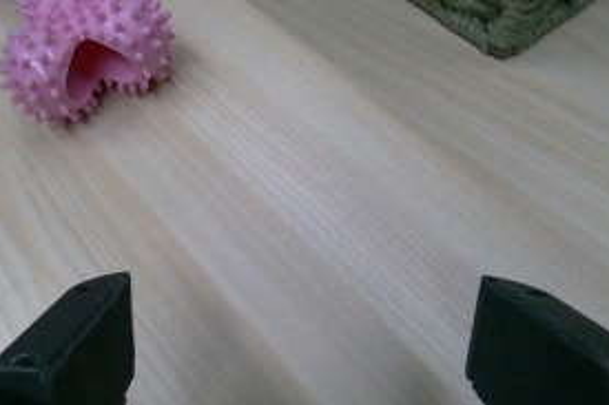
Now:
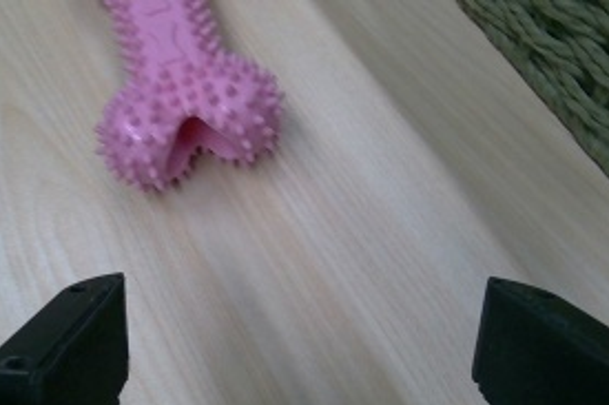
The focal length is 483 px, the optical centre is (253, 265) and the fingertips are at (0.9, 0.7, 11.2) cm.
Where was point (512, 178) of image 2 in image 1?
[390, 60]
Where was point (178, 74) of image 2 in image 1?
[67, 4]
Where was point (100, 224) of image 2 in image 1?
[16, 167]
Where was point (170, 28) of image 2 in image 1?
out of view
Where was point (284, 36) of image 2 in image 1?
out of view
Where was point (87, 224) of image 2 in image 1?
[4, 170]
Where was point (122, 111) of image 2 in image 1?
[19, 42]
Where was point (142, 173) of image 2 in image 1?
[45, 96]
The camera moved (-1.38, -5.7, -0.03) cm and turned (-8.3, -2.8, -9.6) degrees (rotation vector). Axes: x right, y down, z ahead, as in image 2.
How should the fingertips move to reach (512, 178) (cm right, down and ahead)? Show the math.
Match in image 1: (390, 60)
Lens distortion: small
Corrected for the turn = (390, 60) rotated by (8.3, 2.8, 9.6) degrees = (469, -2)
Disparity in y = -2 − 178 = -180 px
Pixels from centre = -2 − 265 = -267 px
Depth = (focal length × move down − pixels from centre × move ahead) ÷ disparity = (483 × (-5.7) − (-267) × (-0.03)) ÷ (-180) = (-2753.1 − 8.01) ÷ (-180) = -2761.11 ÷ (-180) = 15.3 cm
Right of the camera = (x − centre x) × depth ÷ focal length = (512 − 253) × 15.3 ÷ 483 = 8.2 cm
Down from the camera = (y − centre y) × depth ÷ focal length = (178 − 265) × 15.3 ÷ 483 = -2.8 cm
From the fingertips = (right, down, depth) − fingertips = (8.2, -2.8, 15.3) − (0.9, 0.7, 11.2) = (7.3, -3.5, 4.1) cm
If I closed now, would that point be between the fingertips? no
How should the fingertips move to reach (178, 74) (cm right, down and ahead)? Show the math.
Match in image 1: (67, 4)
Lens distortion: small
Corrected for the turn = (67, 4) rotated by (8.3, 2.8, 9.6) degrees = (132, -118)
Disparity in y = -118 − 74 = -192 px
Pixels from centre = -118 − 265 = -383 px
Depth = (focal length × move down − pixels from centre × move ahead) ÷ disparity = (483 × (-5.7) − (-383) × (-0.03)) ÷ (-192) = (-2753.1 − 11.49) ÷ (-192) = -2764.59 ÷ (-192) = 14.4 cm
Right of the camera = (x − centre x) × depth ÷ focal length = (178 − 253) × 14.4 ÷ 483 = -2.2 cm
Down from the camera = (y − centre y) × depth ÷ focal length = (74 − 265) × 14.4 ÷ 483 = -5.7 cm
From the fingertips = (right, down, depth) − fingertips = (-2.2, -5.7, 14.4) − (0.9, 0.7, 11.2) = (-3.1, -6.4, 3.2) cm
If I closed now, would that point be between the fingertips? no
